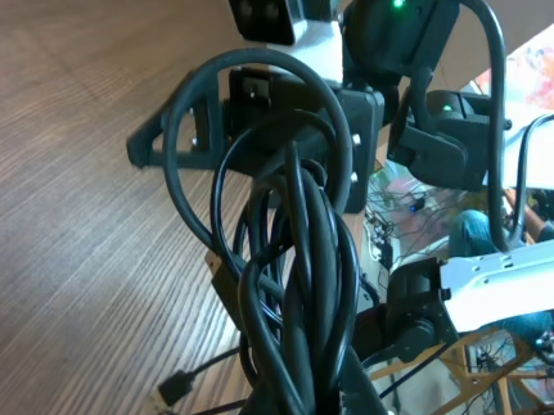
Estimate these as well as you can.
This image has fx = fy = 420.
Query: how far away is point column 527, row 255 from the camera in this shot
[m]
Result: Roughly 0.370 metres.
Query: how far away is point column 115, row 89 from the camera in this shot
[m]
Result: Roughly 0.466 metres.
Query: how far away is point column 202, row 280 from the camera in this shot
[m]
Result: Roughly 0.420 metres.
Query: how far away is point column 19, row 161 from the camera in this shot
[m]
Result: Roughly 0.352 metres.
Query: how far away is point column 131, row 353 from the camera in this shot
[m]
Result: Roughly 0.335 metres.
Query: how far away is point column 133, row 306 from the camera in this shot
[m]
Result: Roughly 0.356 metres.
